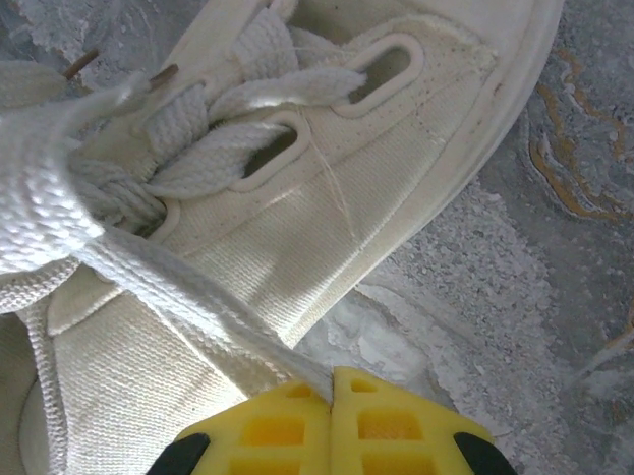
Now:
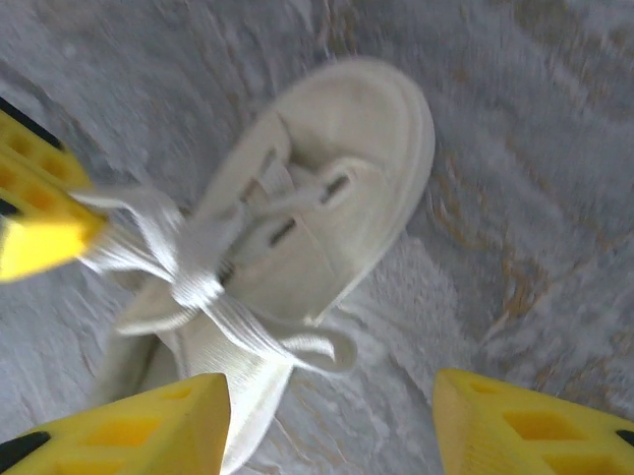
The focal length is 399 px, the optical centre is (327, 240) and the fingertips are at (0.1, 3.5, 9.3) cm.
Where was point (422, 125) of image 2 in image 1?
out of view
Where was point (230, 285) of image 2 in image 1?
[154, 237]
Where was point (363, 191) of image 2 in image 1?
[434, 85]
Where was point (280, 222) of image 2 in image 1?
[265, 127]
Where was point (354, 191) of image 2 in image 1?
[416, 83]
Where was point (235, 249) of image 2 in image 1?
[166, 171]
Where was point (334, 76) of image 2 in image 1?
out of view
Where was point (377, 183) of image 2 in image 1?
[460, 75]
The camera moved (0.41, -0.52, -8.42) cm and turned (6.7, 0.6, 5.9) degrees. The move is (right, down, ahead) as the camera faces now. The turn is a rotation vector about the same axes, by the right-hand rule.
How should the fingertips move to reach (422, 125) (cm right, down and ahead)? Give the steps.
Match in image 1: out of view, so can't triangulate
Estimated depth ≈ 18.9 cm
Right of the camera = (x - centre x) * depth / focal length = (422 - 327) * 18.9 / 399 = 4.5 cm
Down from the camera = (y - centre y) * depth / focal length = (125 - 240) * 18.9 / 399 = -5.4 cm
Offset = (right, down, depth) - fingertips = (4.5, -5.4, 18.9) - (0.1, 3.5, 9.3) = (4.4, -8.9, 9.6) cm
Is that point where the fingertips would close? no
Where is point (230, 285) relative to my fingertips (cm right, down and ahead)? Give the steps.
Match in image 1: (154, 237)
Lens distortion: small
Without the rotation = (154, 237) rotated by (-6.7, -0.6, -5.9) degrees = (151, 302)
Disparity in x = 151 - 230 = -79 px
Pixels from centre = 151 - 327 = -176 px
Depth = (focal length * move right - pixels from centre * move ahead) / disparity = (399 * 0.41 - (-176) * (-8.42)) / (-79) = (163.59 - 1481.92) / (-79) = -1318.33 / (-79) = 16.7 cm
Right of the camera = (x - centre x) * depth / focal length = (230 - 327) * 16.7 / 399 = -4.1 cm
Down from the camera = (y - centre y) * depth / focal length = (285 - 240) * 16.7 / 399 = 1.9 cm
Offset = (right, down, depth) - fingertips = (-4.1, 1.9, 16.7) - (0.1, 3.5, 9.3) = (-4.2, -1.6, 7.4) cm
Is that point where the fingertips would close? no
